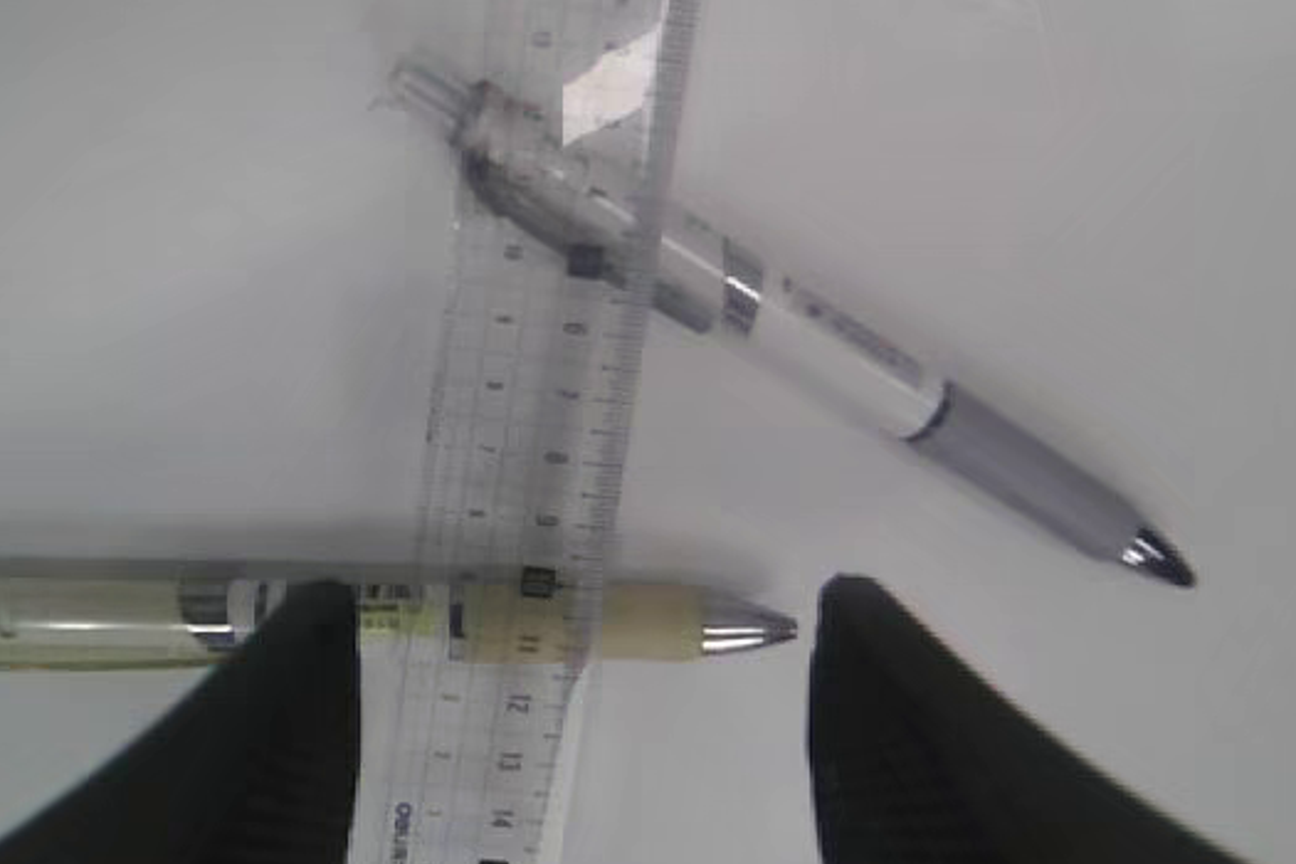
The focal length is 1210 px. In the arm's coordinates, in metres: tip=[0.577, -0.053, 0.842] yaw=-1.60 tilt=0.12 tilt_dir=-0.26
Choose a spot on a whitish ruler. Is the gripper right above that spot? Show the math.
Whitish ruler: pixel (551, 391)
Going straight down, the gripper lands at: (570, 450)
Error right in the picture ≈ -0.002 m
Error up in the picture ≈ 0.009 m
Picture right, in the arm's axes = (cos(yaw), sin(yaw)) = (cos(-1.60), sin(-1.60)) = (-0.029, -1.000)
Picture up, in the arm's axes = (-sin(yaw), cos(yaw)) = (1.000, -0.029)
Move = error right × picture right + error up × picture up = -0.002 × (-0.029, -1.000) + 0.009 × (1.000, -0.029) = (0.009, 0.002) m
Goal = tip + move = (0.577, -0.053) + (0.009, 0.002) = (0.586, -0.051) m
Length of the move = √(0.009² + 0.002²) = 0.009 m
Lined up (within 0.02 m)? 0.009 < 0.02, so yes
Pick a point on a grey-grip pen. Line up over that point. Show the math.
Grey-grip pen: pixel (835, 351)
Going straight down, the gripper lands at: (570, 450)
Error right in the picture ≈ 0.040 m
Error up in the picture ≈ 0.015 m
Picture right, in the arm's axes = (cos(yaw), sin(yaw)) = (cos(-1.60), sin(-1.60)) = (-0.029, -1.000)
Picture up, in the arm's axes = (-sin(yaw), cos(yaw)) = (1.000, -0.029)
Move = error right × picture right + error up × picture up = 0.040 × (-0.029, -1.000) + 0.015 × (1.000, -0.029) = (0.014, -0.040) m
Goal = tip + move = (0.577, -0.053) + (0.014, -0.040) = (0.591, -0.093) m
Length of the move = √(0.014² + (-0.040)²) = 0.042 m
Lined up before the move (within 0.02 m)? 0.042 ≥ 0.02, so no
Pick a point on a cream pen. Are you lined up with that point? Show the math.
Cream pen: pixel (72, 606)
Going straight down, the gripper lands at: (570, 450)
Error right in the picture ≈ -0.073 m
Error up in the picture ≈ -0.022 m
Picture right, in the arm's axes = (cos(yaw), sin(yaw)) = (cos(-1.60), sin(-1.60)) = (-0.029, -1.000)
Picture up, in the arm's axes = (-sin(yaw), cos(yaw)) = (1.000, -0.029)
Move = error right × picture right + error up × picture up = -0.073 × (-0.029, -1.000) + (-0.022) × (1.000, -0.029) = (-0.020, 0.074) m
Goal = tip + move = (0.577, -0.053) + (-0.020, 0.074) = (0.557, 0.021) m
Length of the move = √((-0.020)² + 0.074²) = 0.077 m
Lined up (within 0.02 m)? 0.077 ≥ 0.02, so no
